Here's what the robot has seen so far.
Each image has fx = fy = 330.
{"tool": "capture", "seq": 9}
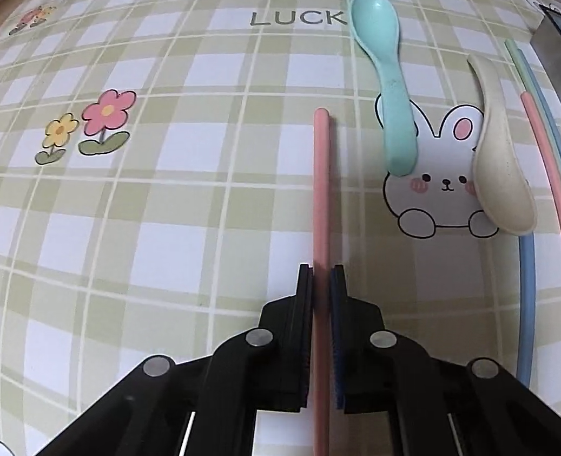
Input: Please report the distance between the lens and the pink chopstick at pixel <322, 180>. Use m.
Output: 0.153 metres
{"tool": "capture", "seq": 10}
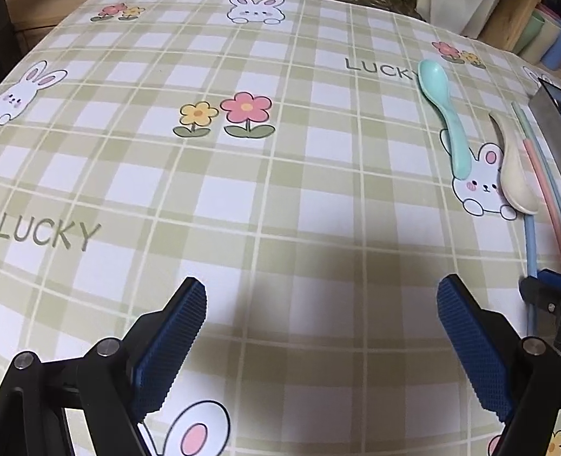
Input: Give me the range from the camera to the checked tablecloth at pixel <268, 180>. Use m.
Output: 0.223 metres
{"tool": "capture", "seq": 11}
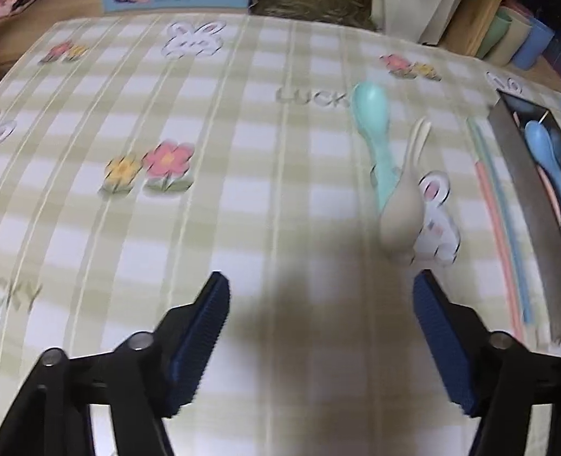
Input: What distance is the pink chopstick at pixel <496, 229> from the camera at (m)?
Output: 0.249 metres
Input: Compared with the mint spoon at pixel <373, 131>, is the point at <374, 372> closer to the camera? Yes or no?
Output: yes
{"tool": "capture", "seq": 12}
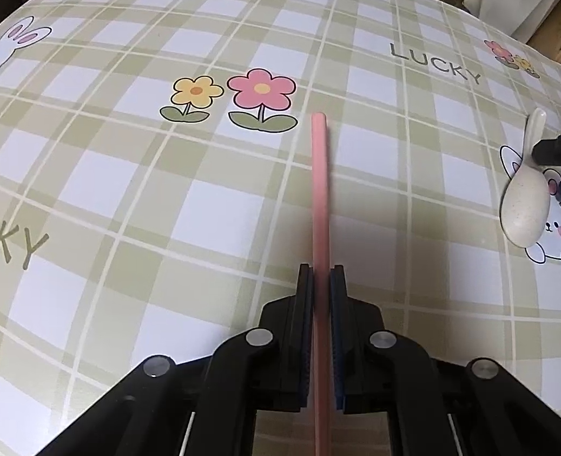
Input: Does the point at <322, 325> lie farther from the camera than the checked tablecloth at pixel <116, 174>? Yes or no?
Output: no
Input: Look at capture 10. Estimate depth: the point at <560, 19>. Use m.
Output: 0.411 metres
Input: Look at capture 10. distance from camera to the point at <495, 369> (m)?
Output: 0.064 metres
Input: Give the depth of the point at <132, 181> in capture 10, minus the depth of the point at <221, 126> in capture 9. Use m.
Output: 0.035 metres
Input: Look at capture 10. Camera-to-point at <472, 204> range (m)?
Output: 0.229 metres
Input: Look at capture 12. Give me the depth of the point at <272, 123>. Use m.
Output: 0.177 metres
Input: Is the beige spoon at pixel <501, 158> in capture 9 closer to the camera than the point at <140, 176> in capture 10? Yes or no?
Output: yes
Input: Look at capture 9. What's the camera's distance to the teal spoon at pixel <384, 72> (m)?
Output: 0.166 metres
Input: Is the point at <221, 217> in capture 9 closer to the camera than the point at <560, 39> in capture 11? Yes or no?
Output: yes
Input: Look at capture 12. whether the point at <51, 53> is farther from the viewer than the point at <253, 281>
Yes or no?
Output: yes
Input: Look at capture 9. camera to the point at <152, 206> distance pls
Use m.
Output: 0.161 metres
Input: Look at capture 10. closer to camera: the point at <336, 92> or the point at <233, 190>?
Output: the point at <233, 190>
